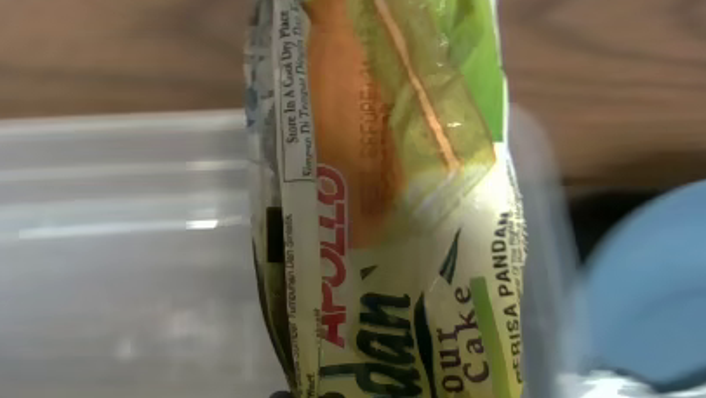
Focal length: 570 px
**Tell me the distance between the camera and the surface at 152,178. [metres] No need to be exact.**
0.28 m.

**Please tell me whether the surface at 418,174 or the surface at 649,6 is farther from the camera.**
The surface at 649,6.

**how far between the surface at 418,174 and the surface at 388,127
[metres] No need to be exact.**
0.01 m.

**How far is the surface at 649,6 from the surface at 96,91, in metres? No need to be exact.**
0.32 m.

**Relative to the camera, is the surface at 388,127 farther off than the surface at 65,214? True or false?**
False.

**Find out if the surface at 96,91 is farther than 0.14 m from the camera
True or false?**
True.

